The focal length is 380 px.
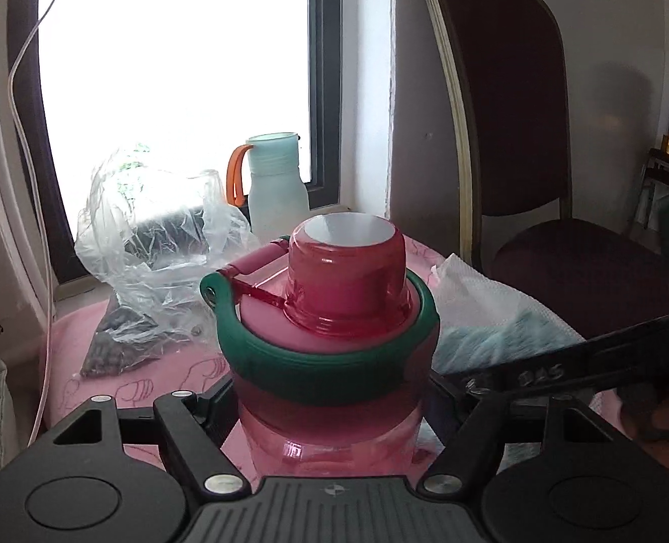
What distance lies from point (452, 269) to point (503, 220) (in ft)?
0.672

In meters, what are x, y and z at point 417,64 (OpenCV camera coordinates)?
(0.118, -0.299, 0.469)

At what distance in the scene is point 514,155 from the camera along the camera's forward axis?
1.734 ft

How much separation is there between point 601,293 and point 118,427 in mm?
522

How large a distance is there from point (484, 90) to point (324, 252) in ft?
1.657

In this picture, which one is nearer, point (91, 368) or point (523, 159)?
point (91, 368)

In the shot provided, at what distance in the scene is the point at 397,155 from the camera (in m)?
0.531

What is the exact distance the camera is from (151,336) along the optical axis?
309 millimetres

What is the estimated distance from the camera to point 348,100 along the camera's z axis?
554 mm

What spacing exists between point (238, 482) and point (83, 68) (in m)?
0.527

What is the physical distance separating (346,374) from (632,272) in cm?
58.7

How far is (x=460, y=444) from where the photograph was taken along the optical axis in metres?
0.070

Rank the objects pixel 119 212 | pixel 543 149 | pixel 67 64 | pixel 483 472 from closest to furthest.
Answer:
pixel 483 472, pixel 119 212, pixel 67 64, pixel 543 149

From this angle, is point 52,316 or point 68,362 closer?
point 68,362

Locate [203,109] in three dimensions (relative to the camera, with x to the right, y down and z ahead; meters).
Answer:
(-0.189, -0.236, 0.482)

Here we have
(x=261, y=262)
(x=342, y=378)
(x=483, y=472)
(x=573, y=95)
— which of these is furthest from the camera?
(x=573, y=95)

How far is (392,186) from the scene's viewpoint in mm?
552

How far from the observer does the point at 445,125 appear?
1.802 ft

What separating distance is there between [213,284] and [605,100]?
124.8 cm

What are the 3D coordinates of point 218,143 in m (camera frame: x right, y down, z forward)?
(-0.174, -0.194, 0.521)

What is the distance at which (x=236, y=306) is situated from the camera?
10.2 centimetres

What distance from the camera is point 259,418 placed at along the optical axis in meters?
0.102
